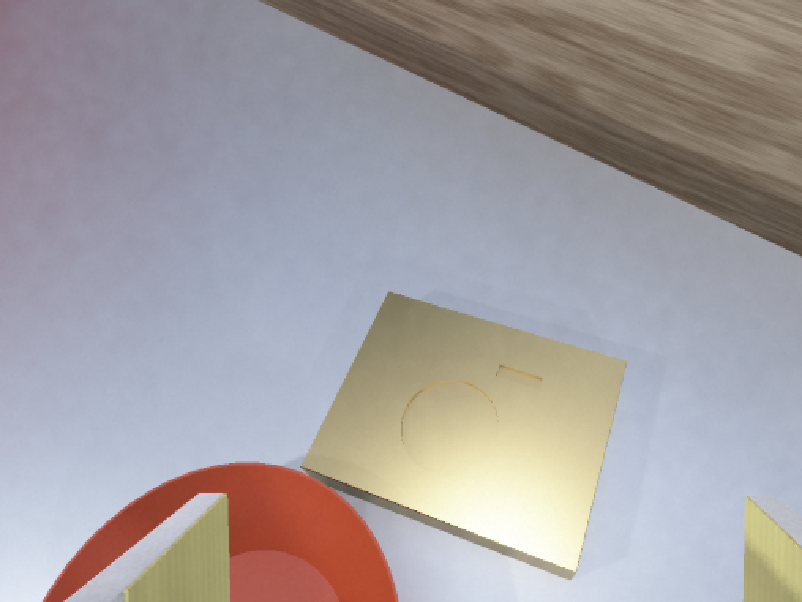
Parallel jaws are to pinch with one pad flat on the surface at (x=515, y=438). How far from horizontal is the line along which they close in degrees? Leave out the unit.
90
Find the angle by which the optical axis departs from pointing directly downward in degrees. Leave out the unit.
32
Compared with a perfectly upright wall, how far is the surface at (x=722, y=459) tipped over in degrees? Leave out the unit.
90
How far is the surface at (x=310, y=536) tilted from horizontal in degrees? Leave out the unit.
54
